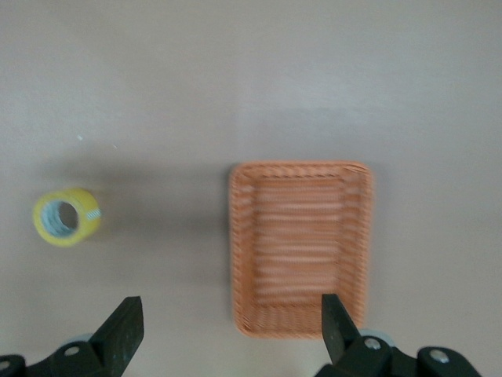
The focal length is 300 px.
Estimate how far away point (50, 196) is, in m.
0.571
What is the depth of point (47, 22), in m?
0.554
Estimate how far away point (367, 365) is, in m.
0.093
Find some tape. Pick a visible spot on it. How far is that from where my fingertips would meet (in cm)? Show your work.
Where the fingertips would meet: pixel (233, 300), depth: about 16.4 cm
Tape: pixel (67, 215), depth: about 60.6 cm
Forward = object depth - fingertip depth = 60.6 - 16.4 = 44.2 cm
Right of the fingertips: about -36.3 cm
Down from the fingertips: about -0.8 cm
Straight-line distance = sqrt(forward^2 + right^2 + down^2) = sqrt(44.2^2 + (-36.3)^2 + (-0.8)^2) = 57.2 cm
